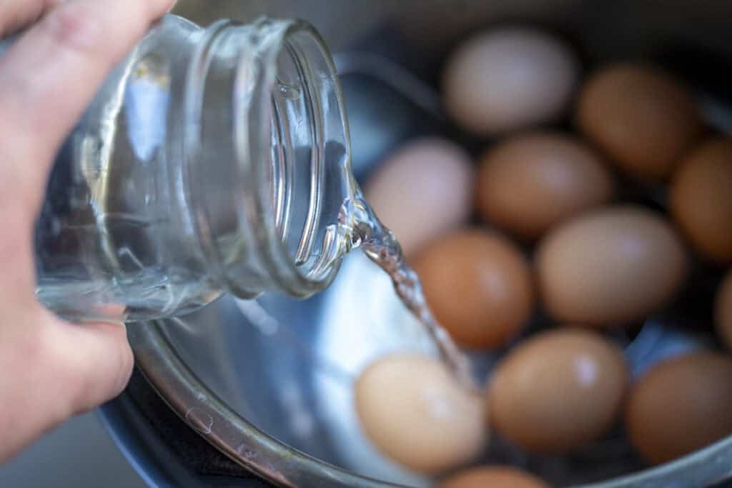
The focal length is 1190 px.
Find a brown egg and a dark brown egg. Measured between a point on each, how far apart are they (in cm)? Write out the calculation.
Brown egg: pixel (609, 267), depth ≈ 44.1 cm
Dark brown egg: pixel (540, 182), depth ≈ 47.3 cm
Difference in the image plane ≈ 3.9 cm
Depth difference = 47.3 − 44.1 = 3.2 cm
Straight-line distance = √(difference in the image plane² + depth difference²) = √(3.9² + 3.2²) = 5.0 cm
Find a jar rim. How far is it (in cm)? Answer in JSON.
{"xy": [256, 147], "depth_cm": 30.2}
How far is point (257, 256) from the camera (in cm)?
30.0
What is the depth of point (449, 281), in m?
0.46
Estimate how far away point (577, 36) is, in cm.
51.2
